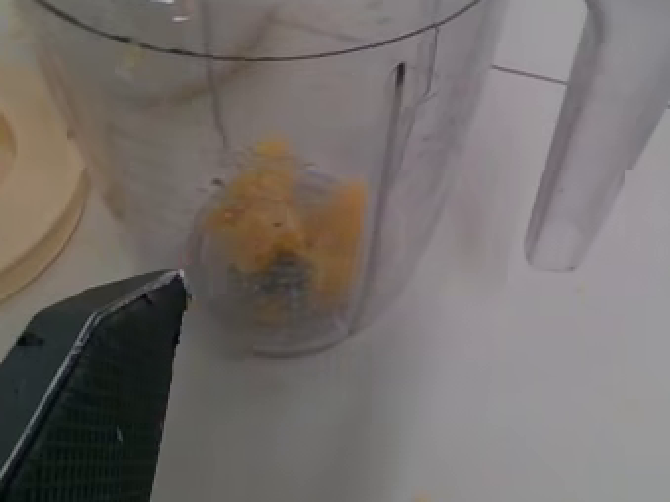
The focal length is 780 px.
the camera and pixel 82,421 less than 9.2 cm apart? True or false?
true
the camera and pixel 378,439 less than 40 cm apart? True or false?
true
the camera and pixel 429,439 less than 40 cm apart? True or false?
true
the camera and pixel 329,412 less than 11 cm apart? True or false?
false
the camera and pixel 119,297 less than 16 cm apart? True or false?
true
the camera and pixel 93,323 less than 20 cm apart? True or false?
true
